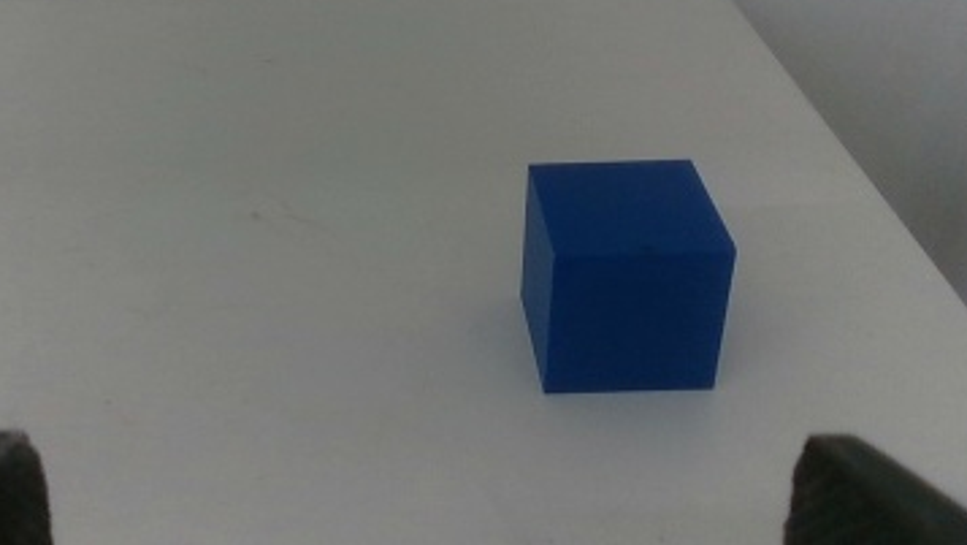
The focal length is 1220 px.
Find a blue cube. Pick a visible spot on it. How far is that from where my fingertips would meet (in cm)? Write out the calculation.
Where the fingertips would meet: pixel (426, 511), depth: about 11.9 cm
Blue cube: pixel (632, 253), depth: about 34.0 cm
Forward = object depth - fingertip depth = 34.0 - 11.9 = 22.1 cm
Right of the fingertips: about 6.9 cm
Down from the fingertips: about -1.2 cm
Total distance = sqrt(forward^2 + right^2 + down^2) = sqrt(22.1^2 + 6.9^2 + (-1.2)^2) = 23.2 cm
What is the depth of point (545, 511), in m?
0.327
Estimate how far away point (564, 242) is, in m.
0.346
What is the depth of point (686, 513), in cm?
32.5
